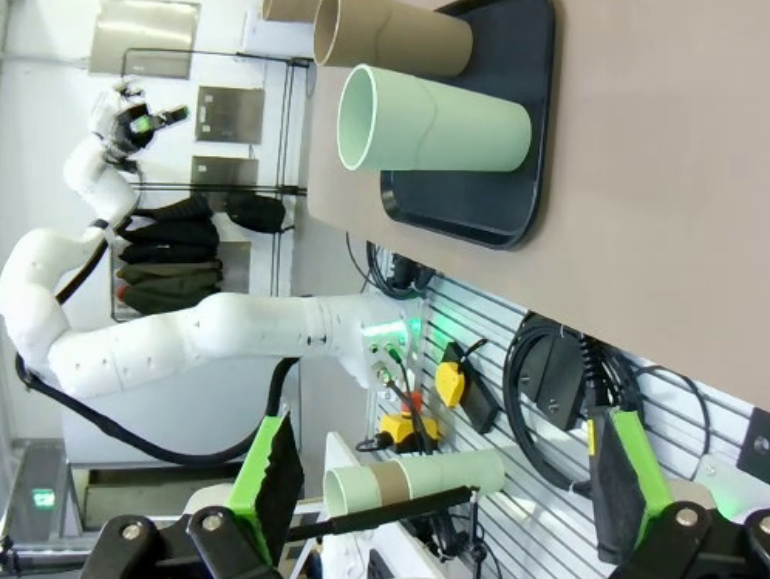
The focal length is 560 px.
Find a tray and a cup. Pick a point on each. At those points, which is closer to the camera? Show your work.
Tray: pixel (486, 209), depth ≈ 56.3 cm
Cup: pixel (399, 121), depth ≈ 42.0 cm
Comparison: 42.0 < 56.3
Closer to the camera: cup
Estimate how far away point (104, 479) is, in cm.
416.6
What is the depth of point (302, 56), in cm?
387.6
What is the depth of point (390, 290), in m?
1.012
